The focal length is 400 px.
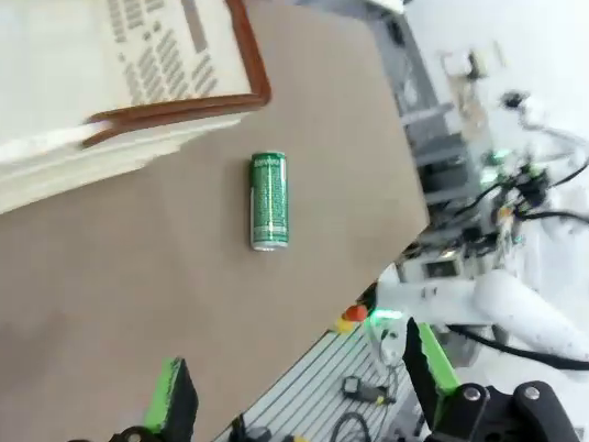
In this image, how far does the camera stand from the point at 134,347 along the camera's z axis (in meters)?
0.392

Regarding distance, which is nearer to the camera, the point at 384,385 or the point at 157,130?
the point at 157,130

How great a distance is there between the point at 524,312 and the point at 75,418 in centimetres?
84.0

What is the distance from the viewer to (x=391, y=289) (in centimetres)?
101.5

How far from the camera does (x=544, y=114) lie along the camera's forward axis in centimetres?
215.2

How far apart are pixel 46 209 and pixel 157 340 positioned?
18.8 cm

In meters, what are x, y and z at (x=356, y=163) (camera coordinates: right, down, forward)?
(0.128, -0.119, 0.811)

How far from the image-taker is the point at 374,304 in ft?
3.228

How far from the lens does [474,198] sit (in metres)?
2.343

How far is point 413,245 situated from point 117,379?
269.2 cm

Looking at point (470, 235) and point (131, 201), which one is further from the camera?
point (470, 235)

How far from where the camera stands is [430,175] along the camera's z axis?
9.008 feet

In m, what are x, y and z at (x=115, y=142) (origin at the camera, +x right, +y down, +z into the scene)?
(-0.111, -0.050, 0.229)

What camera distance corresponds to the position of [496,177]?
226.4 centimetres

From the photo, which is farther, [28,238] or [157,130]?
[28,238]

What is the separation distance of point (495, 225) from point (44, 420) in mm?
2716

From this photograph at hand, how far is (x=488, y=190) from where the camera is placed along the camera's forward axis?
2.171 metres
